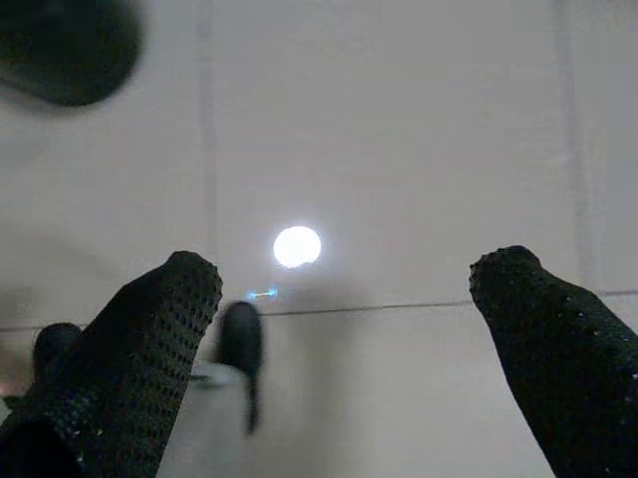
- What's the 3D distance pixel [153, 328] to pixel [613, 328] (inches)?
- 3 inches.
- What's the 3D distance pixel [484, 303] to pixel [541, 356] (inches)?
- 1 inch.
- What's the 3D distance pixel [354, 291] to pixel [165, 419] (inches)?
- 21 inches.
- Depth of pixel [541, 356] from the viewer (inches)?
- 3 inches.
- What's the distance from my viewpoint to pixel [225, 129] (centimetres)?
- 62 centimetres.
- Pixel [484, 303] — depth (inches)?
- 4 inches.
